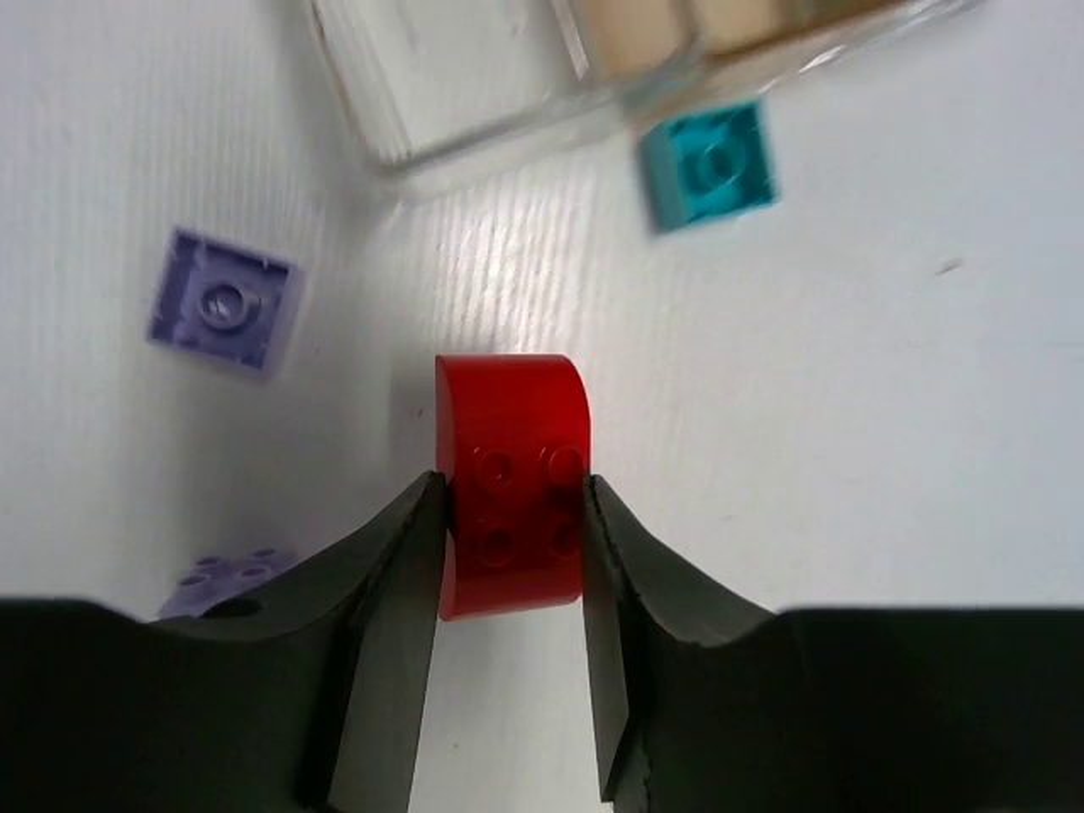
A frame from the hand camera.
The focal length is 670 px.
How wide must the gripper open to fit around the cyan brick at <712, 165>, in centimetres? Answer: 4.0
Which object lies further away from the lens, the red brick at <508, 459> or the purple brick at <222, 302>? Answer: purple brick
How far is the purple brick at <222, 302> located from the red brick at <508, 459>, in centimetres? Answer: 9.5
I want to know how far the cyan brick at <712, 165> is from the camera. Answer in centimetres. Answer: 20.3
